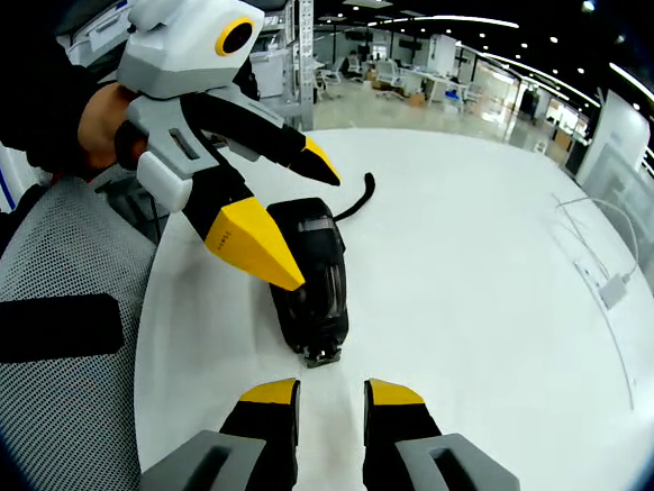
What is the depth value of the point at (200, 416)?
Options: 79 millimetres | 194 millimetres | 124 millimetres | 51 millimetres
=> 124 millimetres
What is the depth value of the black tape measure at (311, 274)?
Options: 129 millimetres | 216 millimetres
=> 129 millimetres
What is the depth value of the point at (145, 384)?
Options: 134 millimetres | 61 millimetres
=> 134 millimetres
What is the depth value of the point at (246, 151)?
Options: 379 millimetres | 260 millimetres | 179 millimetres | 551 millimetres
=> 179 millimetres
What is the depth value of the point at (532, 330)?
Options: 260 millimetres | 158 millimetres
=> 158 millimetres
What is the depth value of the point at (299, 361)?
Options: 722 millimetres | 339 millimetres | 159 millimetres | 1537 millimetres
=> 159 millimetres
